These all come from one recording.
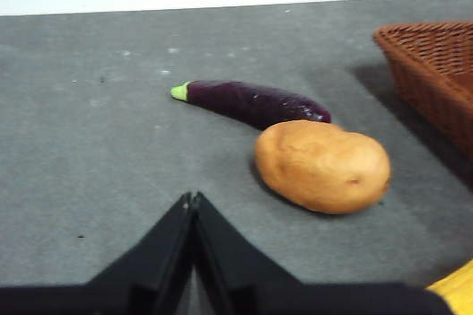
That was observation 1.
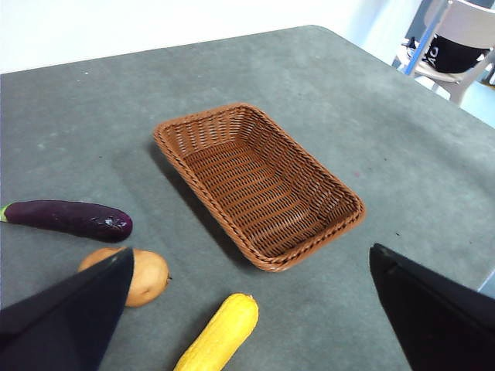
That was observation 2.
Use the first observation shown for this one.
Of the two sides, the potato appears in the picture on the right.
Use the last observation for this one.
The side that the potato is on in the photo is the left.
